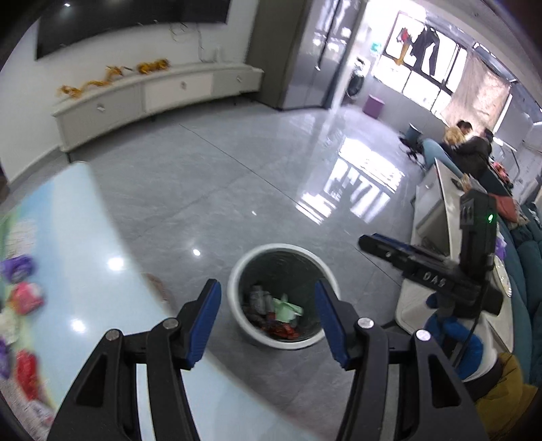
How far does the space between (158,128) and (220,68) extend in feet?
2.328

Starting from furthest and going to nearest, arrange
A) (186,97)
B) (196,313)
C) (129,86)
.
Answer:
(186,97) → (129,86) → (196,313)

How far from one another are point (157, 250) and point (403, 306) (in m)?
0.942

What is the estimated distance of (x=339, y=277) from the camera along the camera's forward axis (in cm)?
81.3

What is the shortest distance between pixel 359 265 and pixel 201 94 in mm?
1657

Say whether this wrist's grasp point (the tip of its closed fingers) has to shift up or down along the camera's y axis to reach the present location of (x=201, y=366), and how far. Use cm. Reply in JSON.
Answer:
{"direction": "down", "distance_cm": 9.2}

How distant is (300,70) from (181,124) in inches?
48.68

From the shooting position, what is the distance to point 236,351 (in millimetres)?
554

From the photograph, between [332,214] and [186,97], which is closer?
[332,214]

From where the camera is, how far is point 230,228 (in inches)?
33.38

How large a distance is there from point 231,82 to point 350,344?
1992 millimetres

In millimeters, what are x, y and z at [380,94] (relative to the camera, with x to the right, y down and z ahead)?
(2013, -2380, 2727)

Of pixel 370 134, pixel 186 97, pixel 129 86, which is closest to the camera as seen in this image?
pixel 129 86

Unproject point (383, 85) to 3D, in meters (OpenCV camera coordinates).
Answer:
(2.039, -2.511, 2.605)

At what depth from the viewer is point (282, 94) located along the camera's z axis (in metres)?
1.712

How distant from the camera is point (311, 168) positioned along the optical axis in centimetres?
128.6

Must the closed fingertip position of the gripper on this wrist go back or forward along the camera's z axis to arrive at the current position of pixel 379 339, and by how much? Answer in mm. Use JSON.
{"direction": "back", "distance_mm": 68}

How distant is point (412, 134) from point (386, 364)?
3.588 meters

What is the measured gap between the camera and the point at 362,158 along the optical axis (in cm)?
160.9

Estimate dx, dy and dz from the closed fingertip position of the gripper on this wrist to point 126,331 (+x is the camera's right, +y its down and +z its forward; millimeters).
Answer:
(-139, 67, 21)

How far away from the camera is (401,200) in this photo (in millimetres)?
1355

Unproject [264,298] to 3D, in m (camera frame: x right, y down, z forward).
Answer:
(-0.009, 0.203, 0.583)

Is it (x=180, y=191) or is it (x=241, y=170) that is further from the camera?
(x=241, y=170)

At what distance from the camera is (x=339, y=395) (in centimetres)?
50.3

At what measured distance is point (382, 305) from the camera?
763 mm

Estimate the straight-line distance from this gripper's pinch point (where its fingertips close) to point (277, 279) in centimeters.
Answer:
48.2

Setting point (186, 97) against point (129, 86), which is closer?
point (129, 86)
